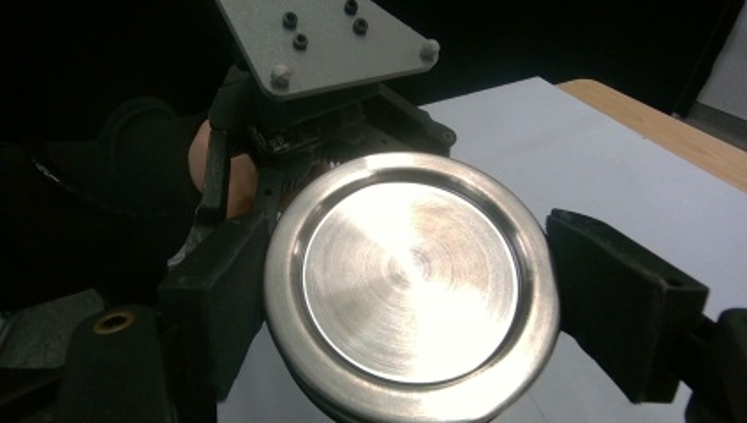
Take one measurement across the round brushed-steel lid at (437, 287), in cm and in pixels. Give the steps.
Real span ≈ 5.8 cm
Edges: (265, 287), (554, 287)
Span in pixels = 554 − 265 = 289 px
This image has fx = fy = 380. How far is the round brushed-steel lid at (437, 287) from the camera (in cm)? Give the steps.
Distance = focal length × real span / span in pixels = 380 × 5.8 / 289 = 7.6 cm
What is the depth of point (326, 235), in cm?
8.5
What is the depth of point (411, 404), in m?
0.06
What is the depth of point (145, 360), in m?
0.05
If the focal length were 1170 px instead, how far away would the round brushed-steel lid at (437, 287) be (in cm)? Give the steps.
Distance = focal length × real span / span in pixels = 1170 × 5.8 / 289 = 23.5 cm
